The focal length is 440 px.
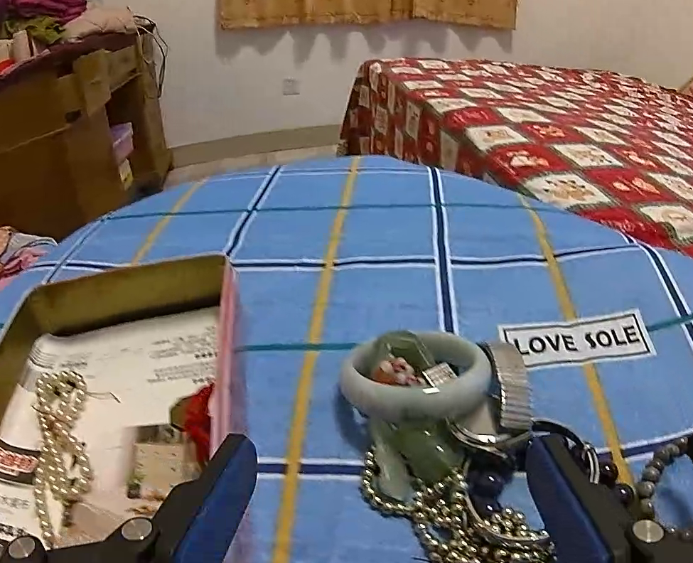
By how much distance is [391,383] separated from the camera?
0.631ft

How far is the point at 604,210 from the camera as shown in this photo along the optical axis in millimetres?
399

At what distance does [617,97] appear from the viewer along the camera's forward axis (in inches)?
39.08

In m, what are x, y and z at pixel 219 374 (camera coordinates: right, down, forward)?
(-0.053, 0.038, 0.173)

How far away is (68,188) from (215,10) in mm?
1283

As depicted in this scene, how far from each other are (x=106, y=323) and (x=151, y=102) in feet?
6.14

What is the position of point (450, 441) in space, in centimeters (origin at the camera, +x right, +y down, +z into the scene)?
(4.4, 6.8, 17.5)

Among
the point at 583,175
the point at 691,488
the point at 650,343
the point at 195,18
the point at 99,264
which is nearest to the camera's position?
the point at 691,488

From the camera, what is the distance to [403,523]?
15.8 centimetres

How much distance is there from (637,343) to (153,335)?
29.7cm

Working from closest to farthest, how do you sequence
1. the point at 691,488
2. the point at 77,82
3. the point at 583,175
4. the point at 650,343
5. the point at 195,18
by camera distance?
the point at 691,488, the point at 650,343, the point at 583,175, the point at 77,82, the point at 195,18

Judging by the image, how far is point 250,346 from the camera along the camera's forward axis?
251 millimetres

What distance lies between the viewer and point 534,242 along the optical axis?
30.5 cm

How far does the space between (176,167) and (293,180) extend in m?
2.00

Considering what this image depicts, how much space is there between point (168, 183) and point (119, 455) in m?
2.04

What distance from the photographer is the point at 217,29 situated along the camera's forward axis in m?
1.81

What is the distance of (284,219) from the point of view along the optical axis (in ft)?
1.17

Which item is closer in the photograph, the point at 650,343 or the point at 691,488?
the point at 691,488

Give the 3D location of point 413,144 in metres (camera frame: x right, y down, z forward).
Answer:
(0.136, -0.291, 0.887)

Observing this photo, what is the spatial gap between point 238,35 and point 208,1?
244mm

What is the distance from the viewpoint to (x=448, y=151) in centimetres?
71.0

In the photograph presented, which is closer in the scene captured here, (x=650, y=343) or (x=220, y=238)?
(x=650, y=343)

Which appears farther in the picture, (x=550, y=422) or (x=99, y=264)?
(x=99, y=264)
